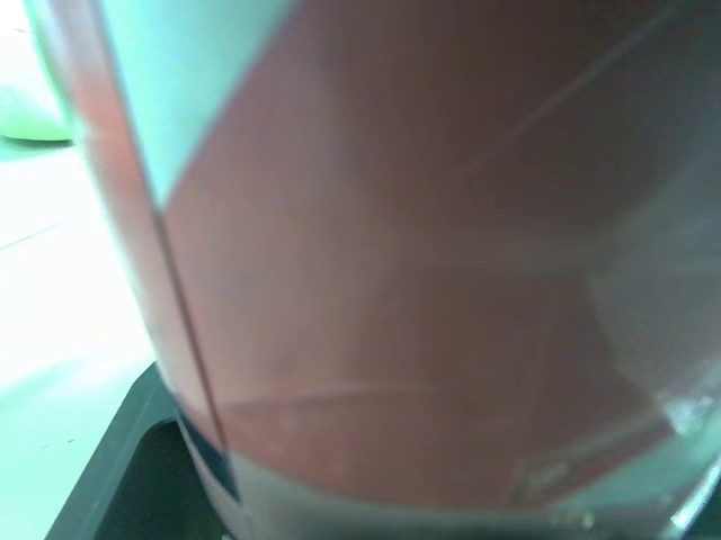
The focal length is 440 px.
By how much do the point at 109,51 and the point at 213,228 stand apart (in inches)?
1.27

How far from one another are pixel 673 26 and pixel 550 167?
0.028m

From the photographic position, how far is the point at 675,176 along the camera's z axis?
76 mm

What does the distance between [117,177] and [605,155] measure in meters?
0.083

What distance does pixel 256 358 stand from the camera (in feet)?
0.219

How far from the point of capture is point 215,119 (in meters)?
0.063

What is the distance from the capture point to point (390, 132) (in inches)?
2.43

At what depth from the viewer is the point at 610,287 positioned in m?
0.076

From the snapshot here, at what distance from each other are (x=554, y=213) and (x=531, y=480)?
0.141 feet

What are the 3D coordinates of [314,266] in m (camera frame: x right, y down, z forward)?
(-0.007, -0.001, 0.064)

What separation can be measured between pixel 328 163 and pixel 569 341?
4.9cm

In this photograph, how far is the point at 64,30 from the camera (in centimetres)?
7.4

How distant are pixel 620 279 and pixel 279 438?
6.3cm

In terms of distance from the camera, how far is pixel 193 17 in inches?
2.33

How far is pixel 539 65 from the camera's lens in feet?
0.209

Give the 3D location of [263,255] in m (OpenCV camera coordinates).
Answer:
(-0.014, -0.002, 0.065)

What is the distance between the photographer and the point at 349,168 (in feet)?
0.203

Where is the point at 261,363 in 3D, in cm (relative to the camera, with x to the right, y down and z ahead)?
(-1.5, 1.4, 6.7)
